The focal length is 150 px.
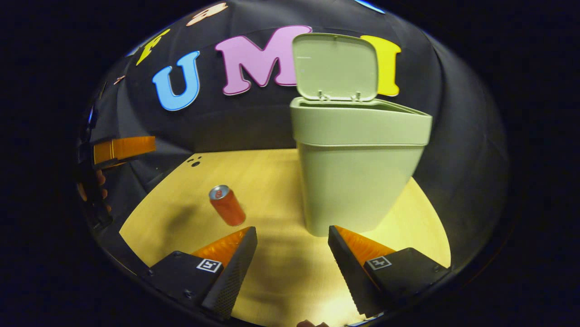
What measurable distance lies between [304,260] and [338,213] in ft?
0.451

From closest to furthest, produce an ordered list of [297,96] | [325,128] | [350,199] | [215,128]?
[325,128] → [350,199] → [297,96] → [215,128]

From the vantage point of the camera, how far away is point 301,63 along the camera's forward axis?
0.230 m

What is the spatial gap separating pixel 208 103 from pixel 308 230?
64.1 centimetres

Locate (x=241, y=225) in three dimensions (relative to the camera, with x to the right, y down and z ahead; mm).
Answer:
(-127, 174, 341)

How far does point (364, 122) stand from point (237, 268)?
18.3 cm

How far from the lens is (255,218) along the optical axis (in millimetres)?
363

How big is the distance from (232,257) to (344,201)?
182mm

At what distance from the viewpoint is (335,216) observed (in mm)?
238

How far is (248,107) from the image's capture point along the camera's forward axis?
0.513m

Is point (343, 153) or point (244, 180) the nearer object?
point (343, 153)

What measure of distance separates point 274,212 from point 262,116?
0.414 metres

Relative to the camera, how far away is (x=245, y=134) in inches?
24.67

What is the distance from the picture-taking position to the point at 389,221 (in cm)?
27.7

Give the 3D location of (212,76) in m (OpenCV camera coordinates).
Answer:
(-0.299, -0.400, 0.389)

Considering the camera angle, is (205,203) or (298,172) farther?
(298,172)

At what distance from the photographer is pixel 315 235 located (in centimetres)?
29.2

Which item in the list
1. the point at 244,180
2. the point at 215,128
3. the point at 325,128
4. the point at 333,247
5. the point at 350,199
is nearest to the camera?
the point at 333,247

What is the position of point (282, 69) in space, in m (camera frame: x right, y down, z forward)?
(-0.025, -0.372, 0.381)

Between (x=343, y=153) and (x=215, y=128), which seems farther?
(x=215, y=128)

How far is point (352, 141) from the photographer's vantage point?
143 mm

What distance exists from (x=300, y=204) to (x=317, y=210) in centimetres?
16.5

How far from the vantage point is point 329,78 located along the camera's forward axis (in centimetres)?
25.0
